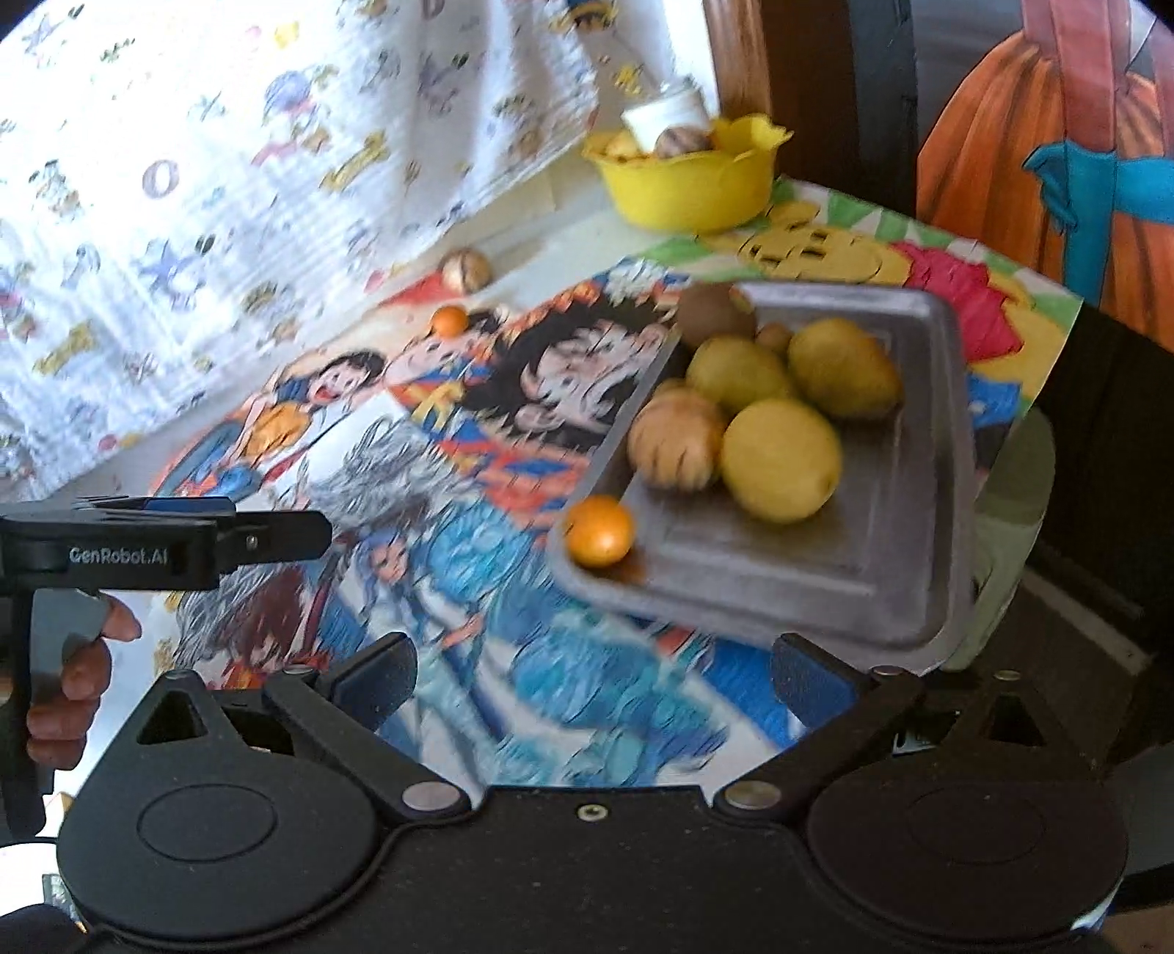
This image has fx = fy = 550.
Depth comparison of the metal tray and the yellow bowl: the farther is the yellow bowl.
The vector from the metal tray at (870, 577) to the small orange at (596, 528) has a length of 5 in.
